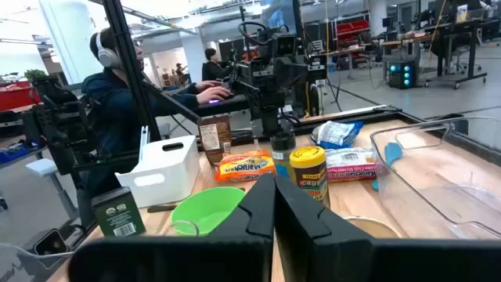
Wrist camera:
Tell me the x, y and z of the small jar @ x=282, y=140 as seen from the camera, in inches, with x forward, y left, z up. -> (17.3, -2.2, 0.1)
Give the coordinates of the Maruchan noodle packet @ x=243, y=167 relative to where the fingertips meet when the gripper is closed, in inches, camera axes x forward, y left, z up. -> (17.3, 1.1, -1.4)
